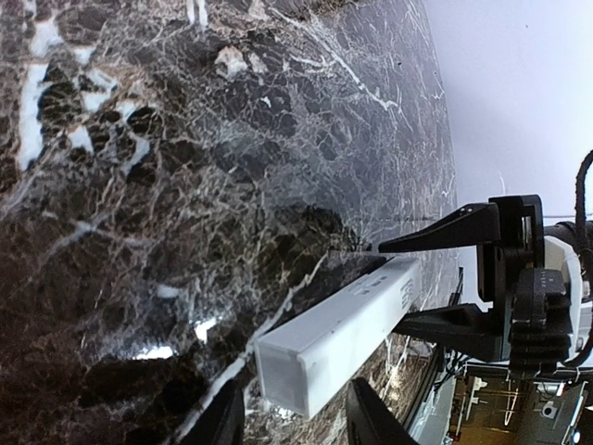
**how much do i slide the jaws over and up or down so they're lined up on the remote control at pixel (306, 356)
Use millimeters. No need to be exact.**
3 right and 7 up

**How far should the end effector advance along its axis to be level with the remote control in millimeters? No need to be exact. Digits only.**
10

